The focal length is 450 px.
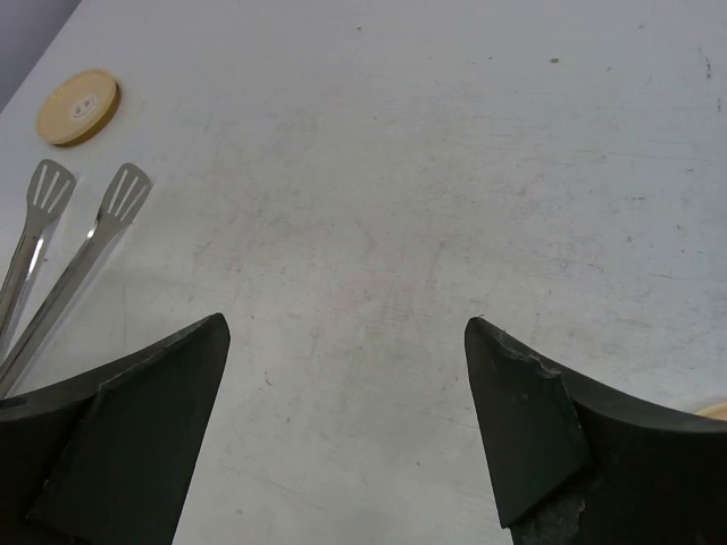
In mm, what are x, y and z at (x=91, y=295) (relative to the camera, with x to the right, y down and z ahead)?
(-259, 16, 419)

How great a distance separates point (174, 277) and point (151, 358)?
12.61 inches

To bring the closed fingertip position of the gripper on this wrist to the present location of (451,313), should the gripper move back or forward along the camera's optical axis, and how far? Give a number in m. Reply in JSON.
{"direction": "forward", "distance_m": 0.163}

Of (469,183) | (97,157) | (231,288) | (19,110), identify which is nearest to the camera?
(469,183)

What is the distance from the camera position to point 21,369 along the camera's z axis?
15.91 inches

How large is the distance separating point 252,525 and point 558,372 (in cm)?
26.7

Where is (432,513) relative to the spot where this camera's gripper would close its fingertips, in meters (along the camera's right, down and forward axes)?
(0.047, 0.124, 0.115)

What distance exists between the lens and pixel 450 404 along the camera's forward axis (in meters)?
0.288

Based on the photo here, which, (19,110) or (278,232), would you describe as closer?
(278,232)

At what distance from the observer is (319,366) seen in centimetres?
32.5

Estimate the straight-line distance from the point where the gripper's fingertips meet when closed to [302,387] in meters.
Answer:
0.186

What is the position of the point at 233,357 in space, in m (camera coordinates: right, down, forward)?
(-0.102, 0.061, 0.347)

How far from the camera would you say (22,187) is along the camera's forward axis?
1.718 feet

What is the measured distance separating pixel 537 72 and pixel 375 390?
0.990ft

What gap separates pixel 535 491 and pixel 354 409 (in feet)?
0.726

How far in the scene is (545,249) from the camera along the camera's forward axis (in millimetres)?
313

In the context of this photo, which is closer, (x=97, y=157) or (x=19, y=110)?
(x=97, y=157)

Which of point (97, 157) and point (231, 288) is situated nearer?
point (231, 288)

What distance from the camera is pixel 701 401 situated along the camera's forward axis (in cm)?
25.0

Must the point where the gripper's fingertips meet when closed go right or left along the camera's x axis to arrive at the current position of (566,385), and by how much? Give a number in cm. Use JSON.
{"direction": "right", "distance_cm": 4.7}

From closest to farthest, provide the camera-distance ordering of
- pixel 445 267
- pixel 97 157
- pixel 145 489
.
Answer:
pixel 145 489 → pixel 445 267 → pixel 97 157

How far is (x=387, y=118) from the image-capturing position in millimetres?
406

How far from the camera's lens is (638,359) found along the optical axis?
0.878 feet

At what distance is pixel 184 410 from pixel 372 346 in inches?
8.30

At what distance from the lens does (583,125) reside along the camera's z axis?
1.136 feet

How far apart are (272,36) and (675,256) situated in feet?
1.524

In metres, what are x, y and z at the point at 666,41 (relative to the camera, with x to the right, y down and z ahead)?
(0.246, -0.193, 0.357)
